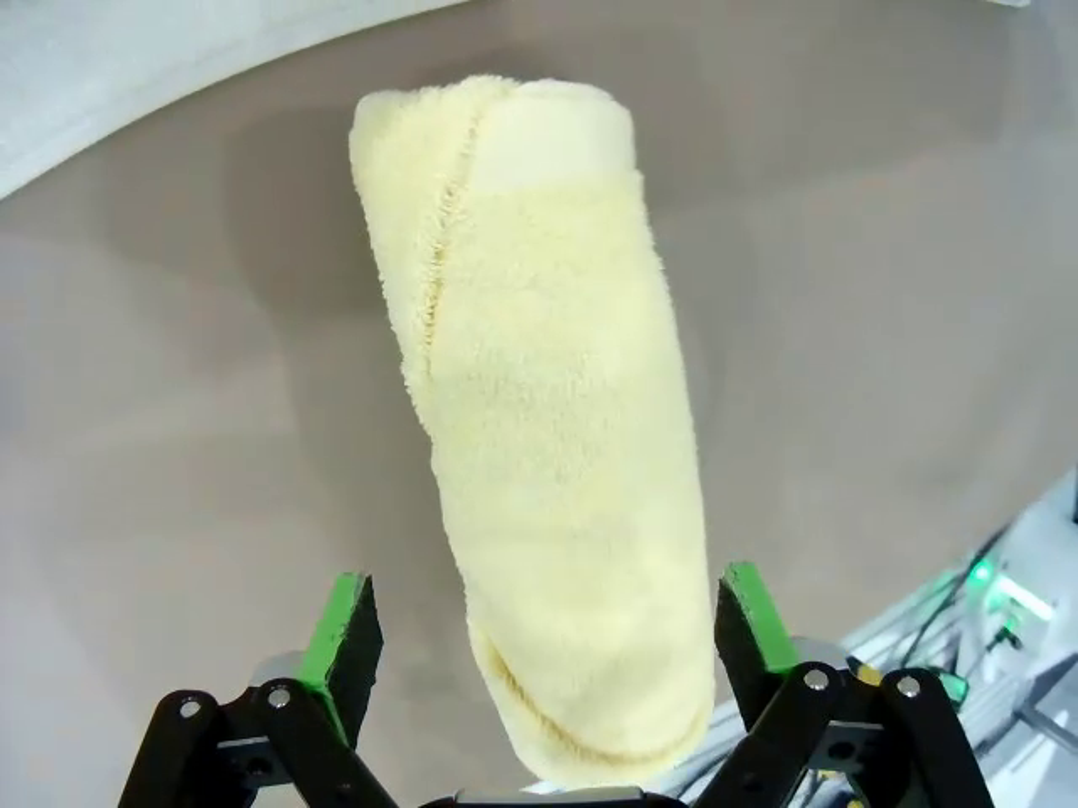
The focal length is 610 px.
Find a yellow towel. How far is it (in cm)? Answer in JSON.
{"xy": [539, 436], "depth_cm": 14.6}
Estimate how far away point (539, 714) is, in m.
0.169
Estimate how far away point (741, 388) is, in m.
0.231
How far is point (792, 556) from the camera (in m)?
0.254
